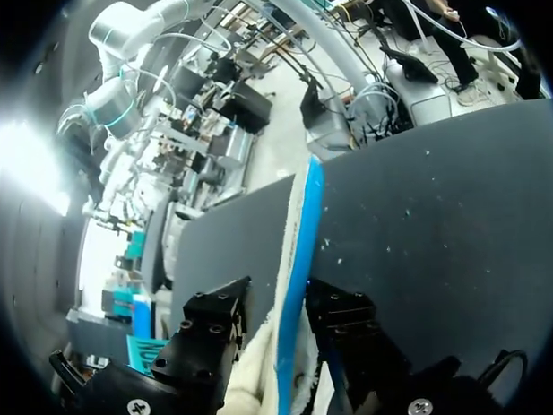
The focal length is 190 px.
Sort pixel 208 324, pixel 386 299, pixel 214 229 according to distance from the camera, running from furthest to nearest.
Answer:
pixel 214 229
pixel 386 299
pixel 208 324

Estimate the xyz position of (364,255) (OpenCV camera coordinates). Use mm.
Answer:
(80, 44, 155)

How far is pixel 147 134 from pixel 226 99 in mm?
890

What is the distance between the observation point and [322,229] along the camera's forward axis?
7.86 inches

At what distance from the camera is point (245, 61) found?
9.606ft

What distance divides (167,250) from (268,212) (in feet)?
3.598

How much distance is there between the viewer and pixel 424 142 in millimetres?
138

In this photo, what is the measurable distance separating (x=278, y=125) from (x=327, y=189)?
1836mm

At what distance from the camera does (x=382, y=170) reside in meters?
0.168

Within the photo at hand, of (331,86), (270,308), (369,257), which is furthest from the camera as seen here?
(331,86)

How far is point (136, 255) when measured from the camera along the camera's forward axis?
2123 millimetres

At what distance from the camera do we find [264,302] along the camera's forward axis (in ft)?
0.727

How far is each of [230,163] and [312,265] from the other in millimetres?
1830

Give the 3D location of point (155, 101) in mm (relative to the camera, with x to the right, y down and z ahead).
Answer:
(-3444, -3032, 3955)

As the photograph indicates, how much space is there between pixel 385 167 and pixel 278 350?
0.597ft

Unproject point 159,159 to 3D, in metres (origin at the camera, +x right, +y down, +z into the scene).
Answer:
(-2.313, -0.967, 3.137)

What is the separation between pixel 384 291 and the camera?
0.129 metres

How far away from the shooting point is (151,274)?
94.1 centimetres

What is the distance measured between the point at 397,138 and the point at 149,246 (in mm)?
1733

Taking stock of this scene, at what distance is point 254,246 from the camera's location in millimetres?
273

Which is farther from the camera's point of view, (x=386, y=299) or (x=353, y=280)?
(x=353, y=280)

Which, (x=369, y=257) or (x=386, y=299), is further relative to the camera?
(x=369, y=257)

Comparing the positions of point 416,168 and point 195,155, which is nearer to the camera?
point 416,168
